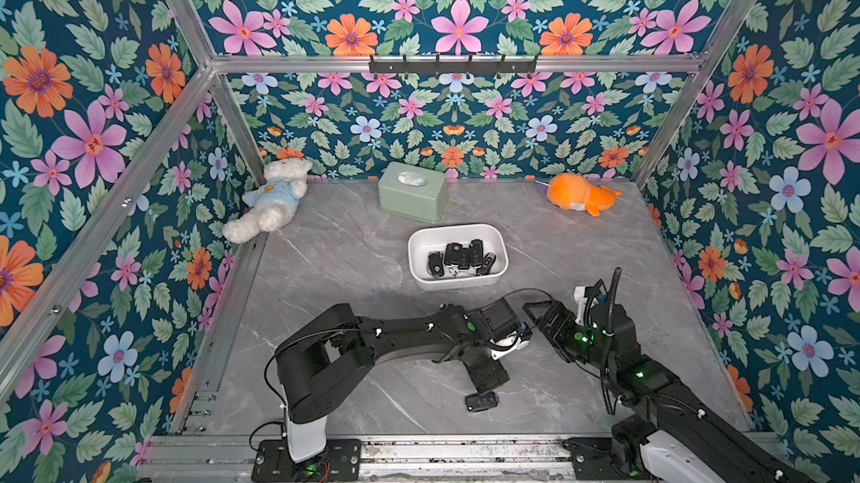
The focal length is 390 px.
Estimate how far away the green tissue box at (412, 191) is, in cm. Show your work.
Real span ≈ 19.4 cm
Edge pixels: (377, 188), (446, 194)
Span in pixels = √((446 - 377)² + (194 - 188)²) = 69 px
Depth = focal length · real span / span in pixels = 390 · 19.4 / 69 = 109.7 cm
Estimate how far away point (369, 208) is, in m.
1.16
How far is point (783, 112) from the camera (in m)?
0.76
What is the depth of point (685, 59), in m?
0.95
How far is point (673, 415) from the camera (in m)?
0.55
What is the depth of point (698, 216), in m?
1.00
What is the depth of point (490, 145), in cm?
116.7
